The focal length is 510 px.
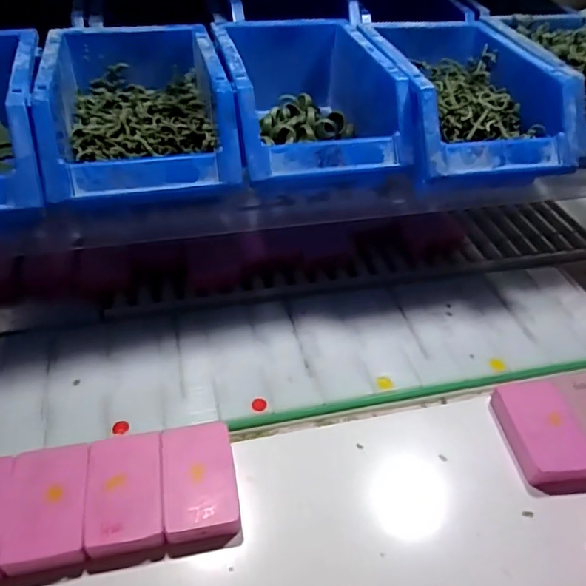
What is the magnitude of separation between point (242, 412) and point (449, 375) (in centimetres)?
16.3

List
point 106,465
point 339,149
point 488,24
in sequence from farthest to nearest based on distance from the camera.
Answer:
point 488,24 > point 339,149 > point 106,465

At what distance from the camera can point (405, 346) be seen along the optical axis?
416 millimetres

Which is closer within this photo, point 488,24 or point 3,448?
point 3,448

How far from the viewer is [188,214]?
36.9 cm

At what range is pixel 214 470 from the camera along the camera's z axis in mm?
321

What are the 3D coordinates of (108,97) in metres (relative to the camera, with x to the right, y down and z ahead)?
(-0.151, -0.160, 0.419)

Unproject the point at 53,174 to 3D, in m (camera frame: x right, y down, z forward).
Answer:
(-0.145, -0.072, 0.311)

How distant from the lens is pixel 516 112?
0.407 m

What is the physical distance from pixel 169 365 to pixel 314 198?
0.546 ft

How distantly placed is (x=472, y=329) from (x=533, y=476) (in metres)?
0.130

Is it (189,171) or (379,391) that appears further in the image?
(379,391)

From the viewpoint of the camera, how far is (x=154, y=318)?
0.429 meters

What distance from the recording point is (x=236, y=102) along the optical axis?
33.7 centimetres

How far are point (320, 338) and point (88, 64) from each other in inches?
11.42

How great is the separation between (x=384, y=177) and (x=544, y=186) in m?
0.135

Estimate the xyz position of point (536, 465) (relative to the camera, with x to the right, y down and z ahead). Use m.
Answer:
(0.159, 0.112, 0.334)

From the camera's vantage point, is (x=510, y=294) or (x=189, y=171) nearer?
(x=189, y=171)

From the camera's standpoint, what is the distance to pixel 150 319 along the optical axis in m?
0.428

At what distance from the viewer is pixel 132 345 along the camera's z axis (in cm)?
40.2

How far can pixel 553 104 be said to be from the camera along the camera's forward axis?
0.383m

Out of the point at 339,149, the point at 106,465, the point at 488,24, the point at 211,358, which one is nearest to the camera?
the point at 106,465

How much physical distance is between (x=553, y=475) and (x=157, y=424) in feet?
0.863
